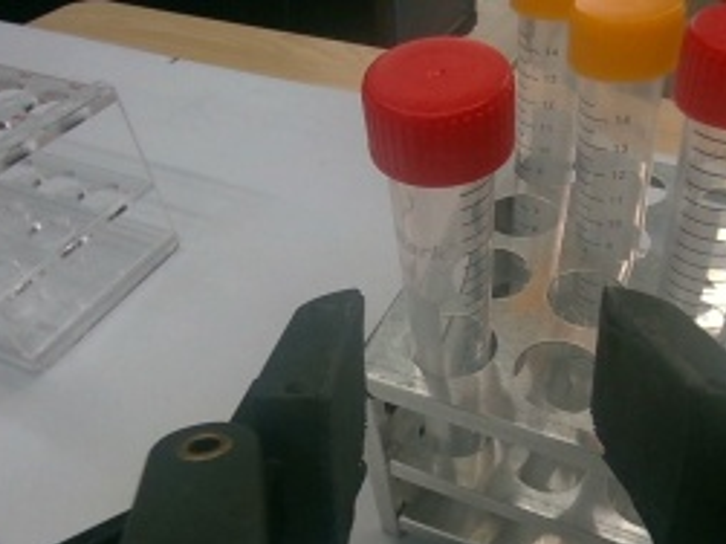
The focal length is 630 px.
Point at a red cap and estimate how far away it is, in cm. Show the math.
Pixel: (438, 79)
Opposite edges: (365, 112), (513, 112)
Apparent size = 513 - 365 = 148 px
True size ≈ 2.0 cm
Distance = focal length · true size / apparent size = 630 · 2.0 / 148 = 8.5 cm
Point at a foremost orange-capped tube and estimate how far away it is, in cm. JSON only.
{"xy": [626, 33], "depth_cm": 11.0}
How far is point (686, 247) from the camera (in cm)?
11.2
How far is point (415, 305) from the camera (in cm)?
11.3
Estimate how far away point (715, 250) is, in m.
0.110
